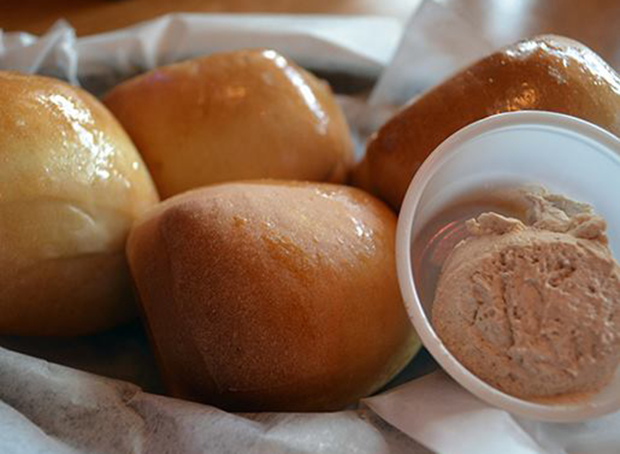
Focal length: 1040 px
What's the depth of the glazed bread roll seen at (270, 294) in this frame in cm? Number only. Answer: 24
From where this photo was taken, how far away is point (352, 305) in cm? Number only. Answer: 25
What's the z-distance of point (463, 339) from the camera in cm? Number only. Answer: 22
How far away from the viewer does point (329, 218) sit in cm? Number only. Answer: 26
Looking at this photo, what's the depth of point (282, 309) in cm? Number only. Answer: 24
